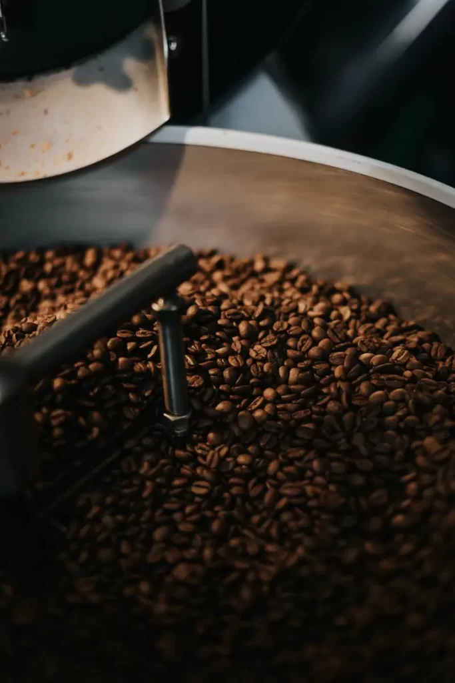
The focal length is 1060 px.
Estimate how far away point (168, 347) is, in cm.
57.8
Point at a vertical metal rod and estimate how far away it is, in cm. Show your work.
Position in the image: (172, 363)
Edges: (167, 296), (179, 435)
Apparent size = sqrt((179 - 167)**2 + (435 - 296)**2) = 140 px
True size ~ 7.7 cm
Distance from the camera = focal length * true size / apparent size = 1060 * 7.7 / 140 = 58.3 cm
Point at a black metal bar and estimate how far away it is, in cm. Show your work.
Position in the image: (105, 311)
Edges: (23, 367), (192, 253)
Apparent size = sqrt((192 - 23)**2 + (367 - 253)**2) = 204 px
True size ~ 9.9 cm
Distance from the camera = focal length * true size / apparent size = 1060 * 9.9 / 204 = 51.4 cm
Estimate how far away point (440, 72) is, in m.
0.709
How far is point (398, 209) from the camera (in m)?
0.644
